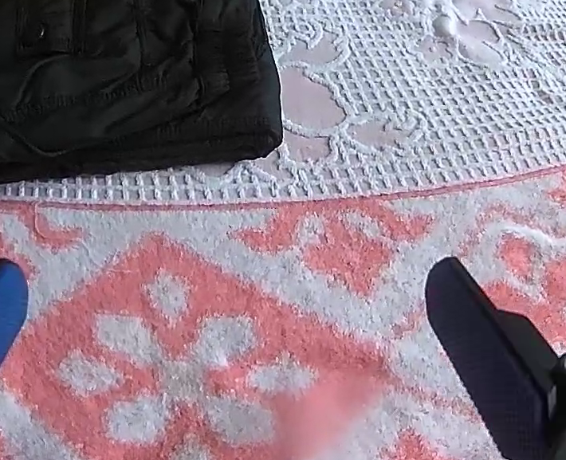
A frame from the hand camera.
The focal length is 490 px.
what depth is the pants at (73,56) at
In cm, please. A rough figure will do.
29
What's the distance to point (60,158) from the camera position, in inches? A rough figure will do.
11
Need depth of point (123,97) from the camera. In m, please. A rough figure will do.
0.29
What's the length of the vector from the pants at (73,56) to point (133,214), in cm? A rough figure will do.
11
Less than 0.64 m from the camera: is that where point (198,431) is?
yes
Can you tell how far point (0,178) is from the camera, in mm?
310
